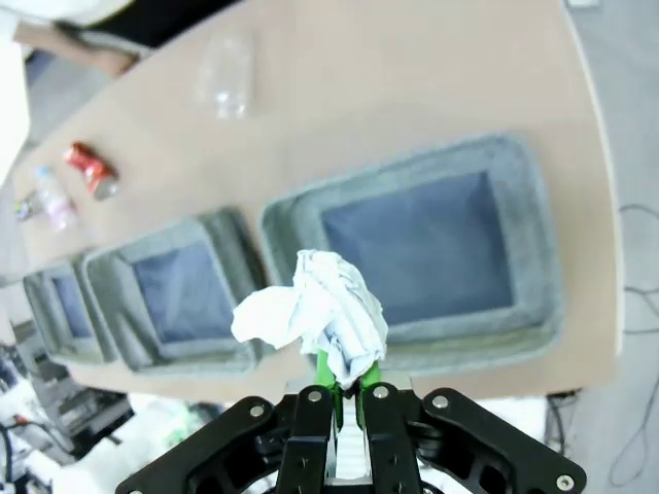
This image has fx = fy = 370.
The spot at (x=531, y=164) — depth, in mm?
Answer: Approximately 288 mm.
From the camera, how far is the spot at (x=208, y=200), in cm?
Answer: Roughly 51.5 cm from the viewpoint.
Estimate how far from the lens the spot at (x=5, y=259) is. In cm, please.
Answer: That's 232.4 cm.
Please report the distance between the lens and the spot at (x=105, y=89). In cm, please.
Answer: Roughly 54.2 cm.
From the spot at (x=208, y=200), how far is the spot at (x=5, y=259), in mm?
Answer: About 3110 mm.
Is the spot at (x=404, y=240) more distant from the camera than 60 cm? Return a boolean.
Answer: false
